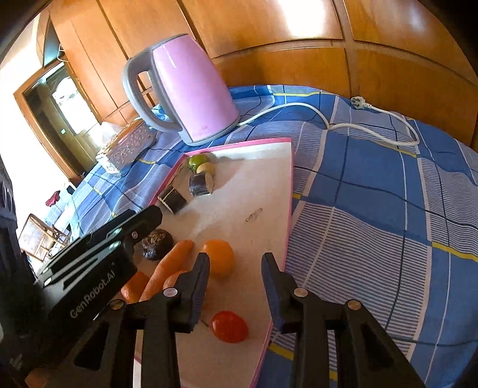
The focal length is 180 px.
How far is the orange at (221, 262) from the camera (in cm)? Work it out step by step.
Physical size: about 3.8 cm
Edge pixels: (212, 239), (227, 276)
Size in pixels = sqrt((227 - 212)^2 + (276 - 239)^2) = 40 px
Depth = focal length * physical size / size in pixels = 180 * 3.8 / 40 = 17.1 cm
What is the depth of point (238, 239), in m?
0.194
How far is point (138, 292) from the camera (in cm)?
15.9
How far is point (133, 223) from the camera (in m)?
0.118
